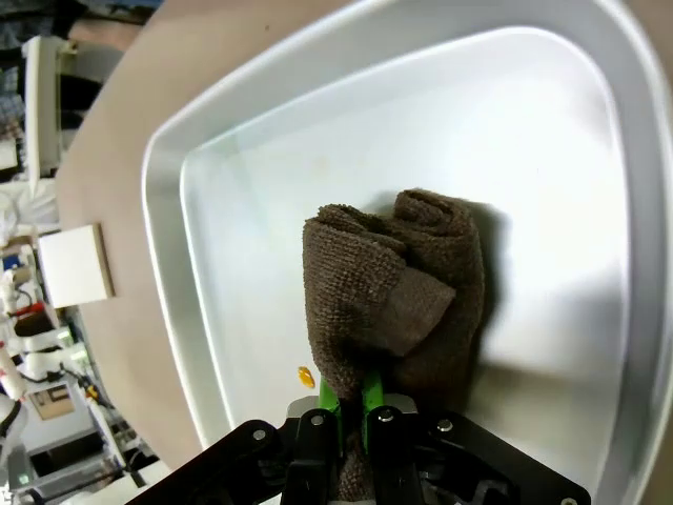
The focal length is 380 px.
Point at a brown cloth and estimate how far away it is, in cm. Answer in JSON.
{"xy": [393, 284], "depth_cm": 11.1}
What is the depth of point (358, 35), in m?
0.123
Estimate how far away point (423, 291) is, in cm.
11.1
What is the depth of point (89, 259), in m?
0.459
